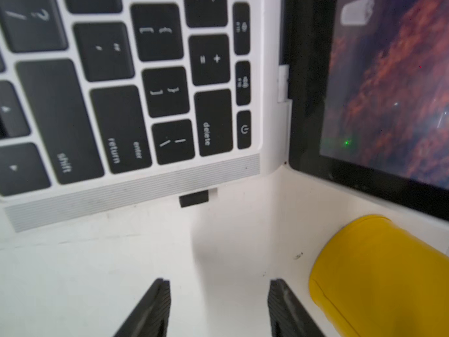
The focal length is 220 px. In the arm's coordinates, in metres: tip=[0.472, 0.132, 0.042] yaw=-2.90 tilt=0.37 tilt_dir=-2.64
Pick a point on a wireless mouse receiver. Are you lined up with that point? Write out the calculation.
Wireless mouse receiver: pixel (193, 198)
Going straight down, the gripper lands at: (196, 240)
Offset right in the image ≈ -0.001 m
Offset up in the image ≈ 0.028 m
Image right, in the arm's axes = (cos(yaw), sin(yaw)) = (cos(-2.90), sin(-2.90)) = (-0.971, -0.239)
Image up, in the arm's axes = (-sin(yaw), cos(yaw)) = (0.239, -0.971)
Move = offset right × image right + offset up × image up = -0.001 × (-0.971, -0.239) + 0.028 × (0.239, -0.971) = (0.008, -0.027) m
Goal = tip + move = (0.472, 0.132) + (0.008, -0.027) = (0.480, 0.105) m
Length of the move = √(0.008² + (-0.027)²) = 0.028 m
Lined up (within 0.02 m)? 0.028 ≥ 0.02, so no
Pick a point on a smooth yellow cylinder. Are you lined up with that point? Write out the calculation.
Smooth yellow cylinder: pixel (392, 287)
Going straight down, the gripper lands at: (196, 240)
Offset right in the image ≈ 0.111 m
Offset up in the image ≈ -0.029 m
Image right, in the arm's axes = (cos(yaw), sin(yaw)) = (cos(-2.90), sin(-2.90)) = (-0.971, -0.239)
Image up, in the arm's axes = (-sin(yaw), cos(yaw)) = (0.239, -0.971)
Move = offset right × image right + offset up × image up = 0.111 × (-0.971, -0.239) + (-0.029) × (0.239, -0.971) = (-0.115, 0.002) m
Goal = tip + move = (0.472, 0.132) + (-0.115, 0.002) = (0.357, 0.134) m
Length of the move = √((-0.115)² + 0.002²) = 0.115 m
Lined up (within 0.02 m)? 0.115 ≥ 0.02, so no
